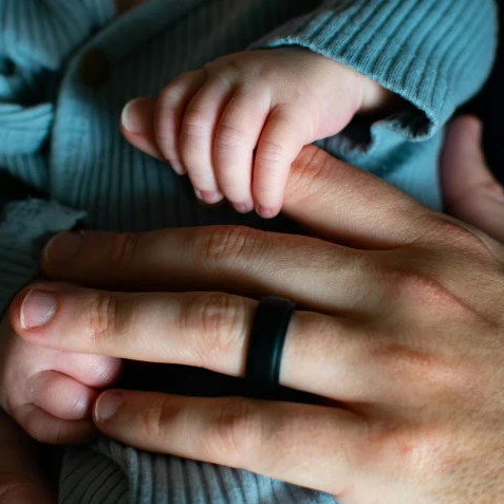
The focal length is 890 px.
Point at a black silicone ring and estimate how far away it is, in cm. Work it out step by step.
Position in the image: (267, 342)
Edge pixels: (258, 392), (276, 297)
Size in pixels = sqrt((276 - 258)**2 + (392 - 297)**2) = 97 px
Actual size ~ 2.1 cm
Depth = focal length * actual size / size in pixels = 890 * 2.1 / 97 = 19.3 cm
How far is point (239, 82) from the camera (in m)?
0.20
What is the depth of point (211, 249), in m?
0.20
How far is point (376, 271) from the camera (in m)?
0.20
